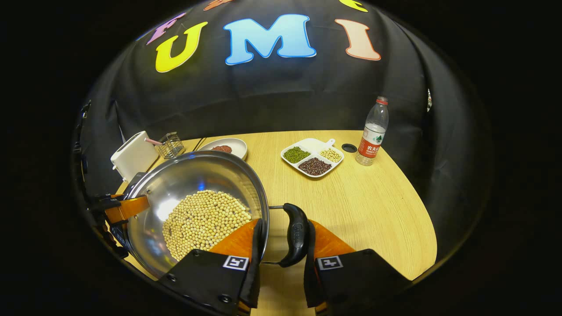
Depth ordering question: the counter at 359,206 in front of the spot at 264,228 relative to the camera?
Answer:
no
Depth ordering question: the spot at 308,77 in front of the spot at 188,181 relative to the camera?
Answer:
no
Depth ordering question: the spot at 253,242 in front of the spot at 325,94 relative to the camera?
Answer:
yes
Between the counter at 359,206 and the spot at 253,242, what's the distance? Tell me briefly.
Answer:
The real-world distance between the counter at 359,206 and the spot at 253,242 is approximately 265 millimetres.
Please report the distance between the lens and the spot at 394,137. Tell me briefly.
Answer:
The depth of the spot at 394,137 is 536 millimetres.
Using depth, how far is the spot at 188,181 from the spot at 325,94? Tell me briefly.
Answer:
Between the spot at 188,181 and the spot at 325,94, the distance is 562 millimetres.
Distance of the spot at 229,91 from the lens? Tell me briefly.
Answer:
The spot at 229,91 lies at roughly 485 millimetres from the camera.
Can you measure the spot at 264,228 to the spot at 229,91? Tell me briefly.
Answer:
Taking depth into account, the spot at 264,228 and the spot at 229,91 are 576 millimetres apart.
